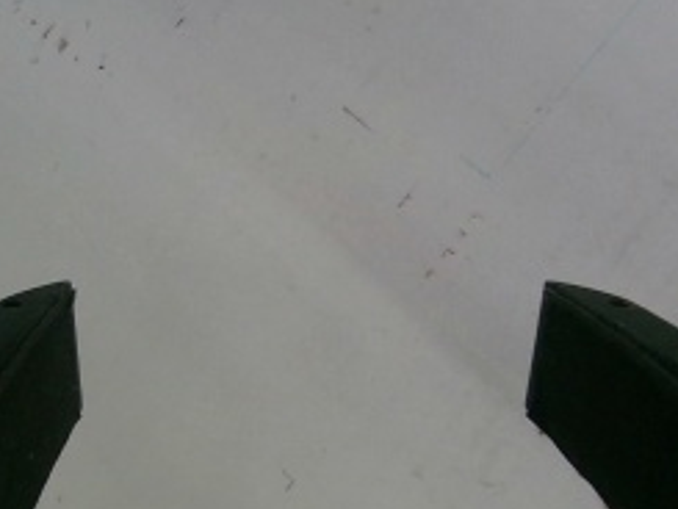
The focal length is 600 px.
measured depth of pixel (505, 369) (millimeters) = 251
camera range to pixel (419, 70) (millimeters) = 257
pixel (397, 87) distance from pixel (452, 416) (millimeters) = 137
distance from camera to pixel (242, 37) (millimeters) = 262
distance from camera to pixel (372, 405) (millimeters) = 253
